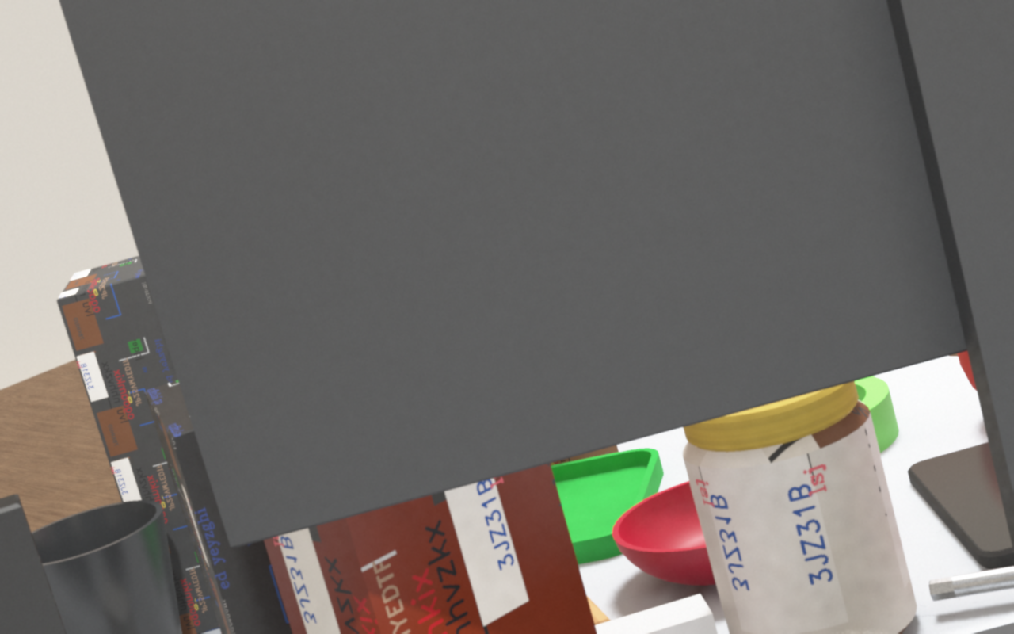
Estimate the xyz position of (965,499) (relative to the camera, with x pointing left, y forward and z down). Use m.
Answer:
(-0.210, 1.011, 0.084)

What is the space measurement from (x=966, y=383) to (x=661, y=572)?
11.18 inches

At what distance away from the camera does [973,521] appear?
0.982m

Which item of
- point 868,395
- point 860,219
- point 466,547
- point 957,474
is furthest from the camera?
point 868,395

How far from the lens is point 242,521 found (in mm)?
753

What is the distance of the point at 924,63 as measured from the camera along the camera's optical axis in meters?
0.700

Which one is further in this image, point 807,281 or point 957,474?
point 957,474

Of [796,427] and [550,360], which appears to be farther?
[796,427]

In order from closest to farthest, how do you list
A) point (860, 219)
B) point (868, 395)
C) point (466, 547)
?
point (860, 219), point (466, 547), point (868, 395)

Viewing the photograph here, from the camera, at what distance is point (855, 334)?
0.746 metres

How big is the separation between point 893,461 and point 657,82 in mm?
441

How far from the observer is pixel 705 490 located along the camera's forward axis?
887mm

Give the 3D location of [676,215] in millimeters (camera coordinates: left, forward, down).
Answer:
(-56, 735, -34)

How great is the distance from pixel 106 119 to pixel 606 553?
44.5cm

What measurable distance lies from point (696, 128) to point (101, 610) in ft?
1.510

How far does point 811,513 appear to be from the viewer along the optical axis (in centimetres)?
87.0

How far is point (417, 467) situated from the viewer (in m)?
0.751

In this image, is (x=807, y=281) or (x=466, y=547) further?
(x=466, y=547)

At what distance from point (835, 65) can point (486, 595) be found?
0.794ft

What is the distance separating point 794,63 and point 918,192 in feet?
0.198

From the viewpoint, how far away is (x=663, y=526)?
3.490ft

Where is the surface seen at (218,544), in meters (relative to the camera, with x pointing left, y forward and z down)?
(0.115, 0.881, 0.091)

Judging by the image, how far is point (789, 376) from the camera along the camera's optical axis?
748 mm
